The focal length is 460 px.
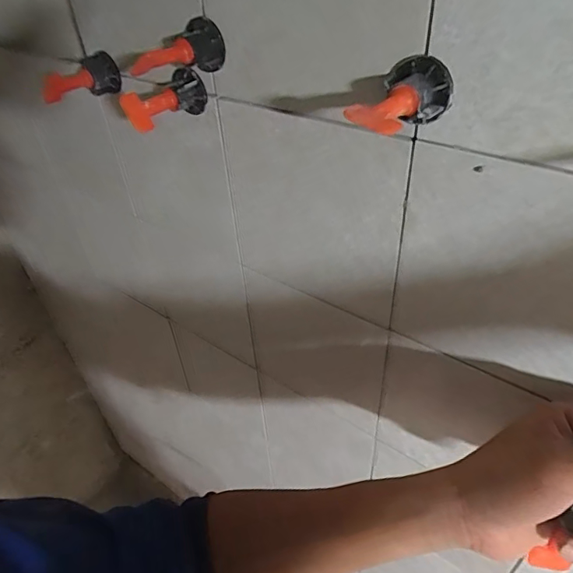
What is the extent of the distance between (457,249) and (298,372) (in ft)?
0.784

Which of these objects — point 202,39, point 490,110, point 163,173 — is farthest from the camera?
point 163,173

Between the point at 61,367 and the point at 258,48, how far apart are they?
0.953 m

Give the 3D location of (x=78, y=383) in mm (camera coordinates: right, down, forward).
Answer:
(-485, 226, 1077)

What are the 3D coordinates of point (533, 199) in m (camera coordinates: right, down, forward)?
(0.122, -0.043, 0.228)

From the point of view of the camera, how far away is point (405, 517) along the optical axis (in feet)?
0.913

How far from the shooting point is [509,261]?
0.849 feet

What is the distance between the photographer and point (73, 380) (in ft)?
3.484

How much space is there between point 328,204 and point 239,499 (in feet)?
0.790

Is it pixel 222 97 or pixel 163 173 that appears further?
pixel 163 173

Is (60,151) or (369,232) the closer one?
(369,232)

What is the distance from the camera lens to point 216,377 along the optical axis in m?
0.604

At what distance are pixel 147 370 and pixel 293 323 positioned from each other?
0.438 m

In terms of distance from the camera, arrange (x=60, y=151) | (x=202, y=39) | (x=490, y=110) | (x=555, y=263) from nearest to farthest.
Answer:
1. (x=490, y=110)
2. (x=555, y=263)
3. (x=202, y=39)
4. (x=60, y=151)

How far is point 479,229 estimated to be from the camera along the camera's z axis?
25.7 cm

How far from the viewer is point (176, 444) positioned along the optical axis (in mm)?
944

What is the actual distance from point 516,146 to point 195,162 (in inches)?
9.65

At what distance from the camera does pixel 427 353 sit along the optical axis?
340 millimetres

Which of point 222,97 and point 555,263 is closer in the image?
point 555,263

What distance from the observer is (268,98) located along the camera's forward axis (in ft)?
0.959

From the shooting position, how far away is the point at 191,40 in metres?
0.287

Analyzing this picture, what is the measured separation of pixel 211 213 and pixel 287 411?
25.0 centimetres

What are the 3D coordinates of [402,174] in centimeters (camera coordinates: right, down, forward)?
(6.6, -6.4, 26.4)
